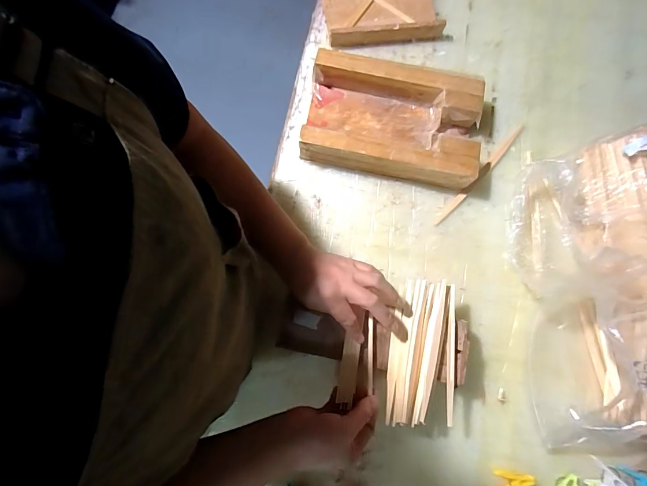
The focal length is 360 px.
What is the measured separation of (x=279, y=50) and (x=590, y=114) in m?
1.664

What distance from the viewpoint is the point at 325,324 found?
474 millimetres

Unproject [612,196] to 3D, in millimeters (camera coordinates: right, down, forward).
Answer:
(430, -69, 519)

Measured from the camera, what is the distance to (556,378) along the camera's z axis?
0.524 metres

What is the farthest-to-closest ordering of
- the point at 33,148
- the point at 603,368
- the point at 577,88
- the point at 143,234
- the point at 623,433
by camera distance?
the point at 577,88, the point at 603,368, the point at 623,433, the point at 143,234, the point at 33,148

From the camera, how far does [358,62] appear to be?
54.7 centimetres

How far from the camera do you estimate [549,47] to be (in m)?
0.623

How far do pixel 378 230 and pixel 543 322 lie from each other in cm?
28.7

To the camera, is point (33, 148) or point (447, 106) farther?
point (447, 106)

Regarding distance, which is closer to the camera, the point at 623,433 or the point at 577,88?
the point at 623,433

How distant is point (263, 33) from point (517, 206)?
180.1 centimetres

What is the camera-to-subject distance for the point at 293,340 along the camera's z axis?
1.532 ft

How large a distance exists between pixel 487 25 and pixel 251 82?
166.5cm

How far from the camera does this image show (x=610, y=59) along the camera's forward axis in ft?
2.040

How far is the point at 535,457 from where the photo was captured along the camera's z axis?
499 mm

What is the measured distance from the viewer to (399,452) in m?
0.512

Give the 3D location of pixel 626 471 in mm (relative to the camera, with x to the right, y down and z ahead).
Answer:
(423, 318, 503)

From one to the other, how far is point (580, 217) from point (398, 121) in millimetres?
315

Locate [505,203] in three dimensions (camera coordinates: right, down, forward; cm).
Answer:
(29.6, -6.5, 57.2)

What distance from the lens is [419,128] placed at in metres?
0.582

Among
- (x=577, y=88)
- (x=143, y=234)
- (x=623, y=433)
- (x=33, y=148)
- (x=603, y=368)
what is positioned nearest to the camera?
(x=33, y=148)

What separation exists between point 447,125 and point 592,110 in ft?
0.889

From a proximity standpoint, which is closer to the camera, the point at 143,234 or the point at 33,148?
the point at 33,148
